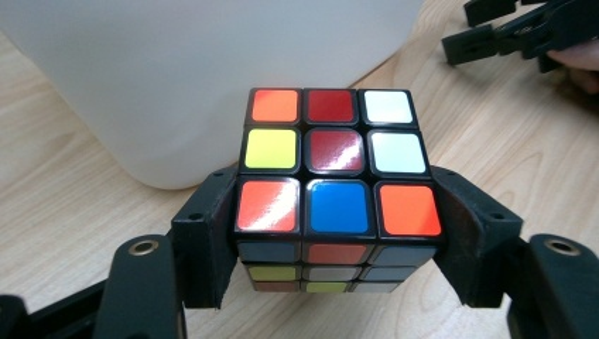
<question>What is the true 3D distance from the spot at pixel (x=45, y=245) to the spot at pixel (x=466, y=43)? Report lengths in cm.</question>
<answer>31.4 cm</answer>
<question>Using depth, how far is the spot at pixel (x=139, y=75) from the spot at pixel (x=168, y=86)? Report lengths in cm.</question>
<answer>1.2 cm</answer>
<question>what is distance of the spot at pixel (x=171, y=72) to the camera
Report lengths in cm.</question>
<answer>10.9 cm</answer>
